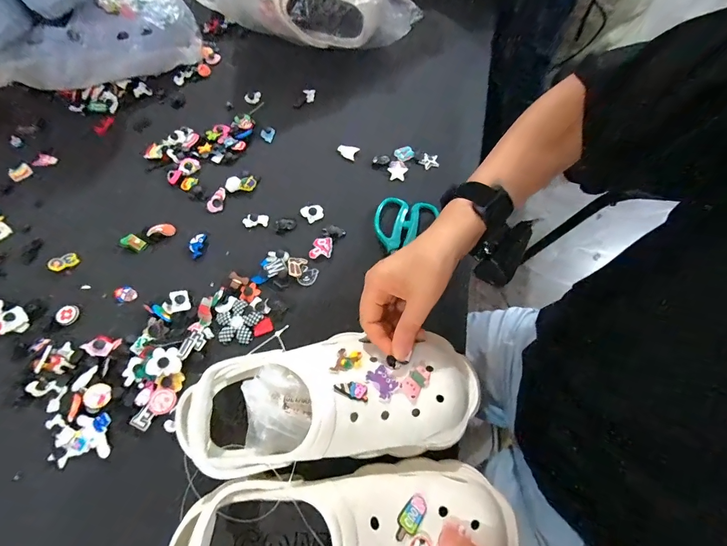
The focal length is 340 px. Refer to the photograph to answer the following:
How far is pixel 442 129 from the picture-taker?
0.671 metres

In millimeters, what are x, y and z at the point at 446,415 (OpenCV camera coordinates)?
(70, 120, 290)

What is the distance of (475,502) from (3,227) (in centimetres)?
67.9

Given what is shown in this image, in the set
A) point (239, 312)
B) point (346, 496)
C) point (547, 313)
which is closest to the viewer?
point (346, 496)

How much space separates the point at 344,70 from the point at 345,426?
0.609 meters

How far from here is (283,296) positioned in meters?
0.421

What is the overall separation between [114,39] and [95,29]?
1.00 inches

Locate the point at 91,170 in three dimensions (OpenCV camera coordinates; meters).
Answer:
(-0.422, -0.158, 0.535)

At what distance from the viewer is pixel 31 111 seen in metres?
0.586

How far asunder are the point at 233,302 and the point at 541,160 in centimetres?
35.9

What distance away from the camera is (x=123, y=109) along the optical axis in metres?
0.588

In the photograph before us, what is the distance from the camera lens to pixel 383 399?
28.6cm

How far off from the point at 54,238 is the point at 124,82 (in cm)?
30.7

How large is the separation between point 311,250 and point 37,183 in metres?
0.455

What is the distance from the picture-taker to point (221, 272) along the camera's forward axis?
440 millimetres

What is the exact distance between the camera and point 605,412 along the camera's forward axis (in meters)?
0.448

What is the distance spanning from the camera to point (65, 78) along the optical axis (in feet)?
1.821

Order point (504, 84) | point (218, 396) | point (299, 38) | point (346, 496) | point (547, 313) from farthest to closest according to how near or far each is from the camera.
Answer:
point (504, 84), point (299, 38), point (547, 313), point (218, 396), point (346, 496)

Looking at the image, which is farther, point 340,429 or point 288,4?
point 288,4

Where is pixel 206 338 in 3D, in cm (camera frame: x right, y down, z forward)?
(-18.3, 7.6, 40.1)

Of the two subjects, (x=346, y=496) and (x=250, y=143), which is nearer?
(x=346, y=496)

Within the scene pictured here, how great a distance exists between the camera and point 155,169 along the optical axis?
20.58 inches

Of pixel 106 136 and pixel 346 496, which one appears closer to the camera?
pixel 346 496
